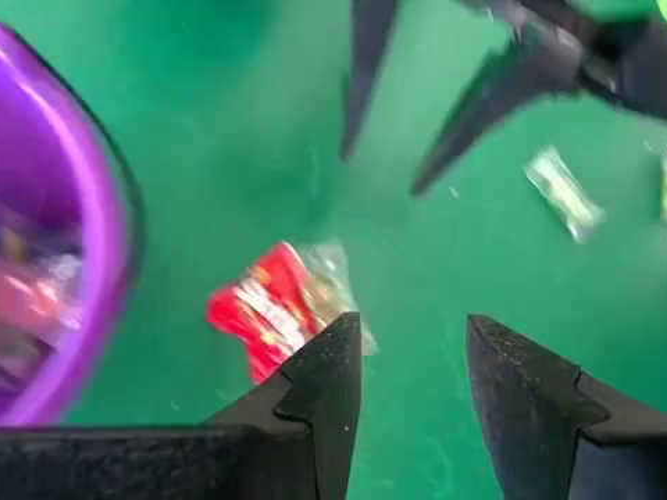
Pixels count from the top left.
- Hit the purple cup @ 14,143 sideways toward the farthest side edge of the frame. Which way is that, left or right?
- Right
- Should a stitched panorama frame go on the right or left edge to reveal more space on the red packet @ 257,310's side of the gripper?
- Left
- A scan reads the image's pixels row by row starting from the top. Which does it reach first, the red packet @ 257,310 or the purple cup @ 14,143?
- The purple cup
- Splitting the picture with one vertical line so the purple cup @ 14,143 and the red packet @ 257,310 land on different sides, which side gets the red packet @ 257,310: right or left?
- Right
